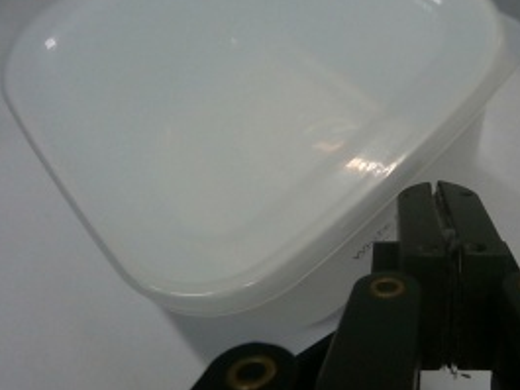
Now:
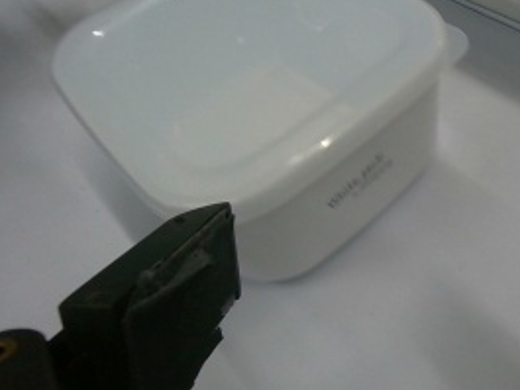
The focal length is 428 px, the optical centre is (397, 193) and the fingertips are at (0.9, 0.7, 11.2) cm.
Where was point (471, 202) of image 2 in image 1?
[519, 225]
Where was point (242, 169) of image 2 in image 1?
[255, 234]
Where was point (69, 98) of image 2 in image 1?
[27, 132]
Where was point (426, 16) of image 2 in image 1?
[478, 7]
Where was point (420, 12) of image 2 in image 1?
[471, 2]
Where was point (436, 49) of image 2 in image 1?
[493, 54]
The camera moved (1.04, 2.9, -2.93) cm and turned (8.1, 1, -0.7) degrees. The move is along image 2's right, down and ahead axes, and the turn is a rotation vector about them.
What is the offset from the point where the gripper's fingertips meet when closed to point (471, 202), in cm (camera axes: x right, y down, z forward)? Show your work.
In image 1: (519, 225)
Lens distortion: small
Without the rotation = (519, 225) rotated by (-8.1, -1, 0.7) degrees = (513, 288)
Disparity in y = 288 − 202 = 86 px
Pixels from centre = 288 − 193 = 95 px
Depth = (focal length × move down − pixels from centre × move ahead) ÷ disparity = (428 × 2.9 − 95 × (-2.93)) ÷ 86 = (1241.2 − (-278.35)) ÷ 86 = 1519.55 ÷ 86 = 17.7 cm
Right of the camera = (x − centre x) × depth ÷ focal length = (471 − 397) × 17.7 ÷ 428 = 3.1 cm
Down from the camera = (y − centre y) × depth ÷ focal length = (202 − 193) × 17.7 ÷ 428 = 0.4 cm
From the fingertips = (right, down, depth) − fingertips = (3.1, 0.4, 17.7) − (0.9, 0.7, 11.2) = (2.2, -0.3, 6.5) cm
Between the fingers? no
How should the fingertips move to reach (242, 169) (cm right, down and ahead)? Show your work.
In image 1: (255, 234)
Lens distortion: small
Without the rotation = (255, 234) rotated by (-8.1, -1, 0.7) degrees = (242, 295)
Disparity in y = 295 − 169 = 126 px
Pixels from centre = 295 − 193 = 102 px
Depth = (focal length × move down − pixels from centre × move ahead) ÷ disparity = (428 × 2.9 − 102 × (-2.93)) ÷ 126 = (1241.2 − (-298.86)) ÷ 126 = 1540.06 ÷ 126 = 12.2 cm
Right of the camera = (x − centre x) × depth ÷ focal length = (242 − 397) × 12.2 ÷ 428 = -4.4 cm
Down from the camera = (y − centre y) × depth ÷ focal length = (169 − 193) × 12.2 ÷ 428 = -0.7 cm
From the fingertips = (right, down, depth) − fingertips = (-4.4, -0.7, 12.2) − (0.9, 0.7, 11.2) = (-5.3, -1.4, 1.0) cm
Between the fingers? no
